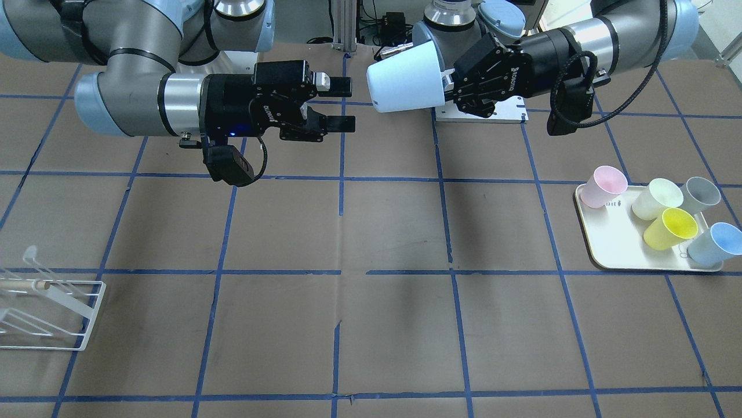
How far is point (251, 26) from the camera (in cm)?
90.8
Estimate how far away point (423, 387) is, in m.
0.748
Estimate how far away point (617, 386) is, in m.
0.764
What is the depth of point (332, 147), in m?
1.011
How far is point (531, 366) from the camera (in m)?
0.774
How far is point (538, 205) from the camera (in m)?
0.955
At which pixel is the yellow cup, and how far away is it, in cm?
(675, 226), 89.2 cm
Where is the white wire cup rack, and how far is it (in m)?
(42, 309), 0.782 m
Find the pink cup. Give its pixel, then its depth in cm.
(606, 183), 94.3 cm
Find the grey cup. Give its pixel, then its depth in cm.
(698, 194), 93.0 cm
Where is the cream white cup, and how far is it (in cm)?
(651, 201), 89.6 cm
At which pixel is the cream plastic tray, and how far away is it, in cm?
(614, 234), 92.6 cm
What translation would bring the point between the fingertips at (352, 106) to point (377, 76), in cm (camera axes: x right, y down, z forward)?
3.0, -3.0, -2.1
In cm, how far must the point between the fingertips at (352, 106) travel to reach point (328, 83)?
6.1
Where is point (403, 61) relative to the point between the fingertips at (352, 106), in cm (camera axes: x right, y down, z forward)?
6.1, -4.5, -2.9
